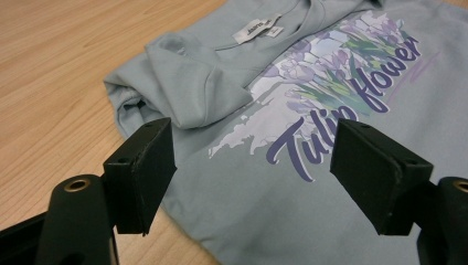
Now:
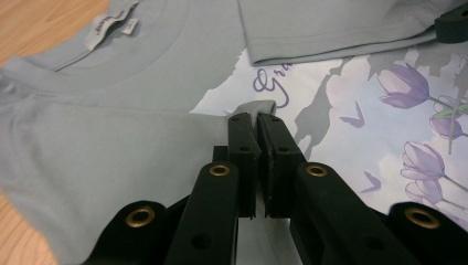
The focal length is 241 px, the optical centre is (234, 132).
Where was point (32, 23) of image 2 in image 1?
[134, 14]
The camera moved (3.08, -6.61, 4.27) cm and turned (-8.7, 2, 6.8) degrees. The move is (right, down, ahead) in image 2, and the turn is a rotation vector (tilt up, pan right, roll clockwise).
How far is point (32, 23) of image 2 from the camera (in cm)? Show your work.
Same point in image 1: (134, 14)
Lens distortion: small
Corrected for the turn = (134, 14) rotated by (8.7, -2, -6.8) degrees = (97, -23)
Parallax in x = 97 - 32 = 65 px
Pixels from centre = 97 - 234 = -137 px
Depth = (focal length * move right - pixels from centre * move ahead) / parallax = (241 * 3.08 - (-137) * 4.27) / 65 = (742.28 - (-584.99)) / 65 = 1327.27 / 65 = 20.4 cm
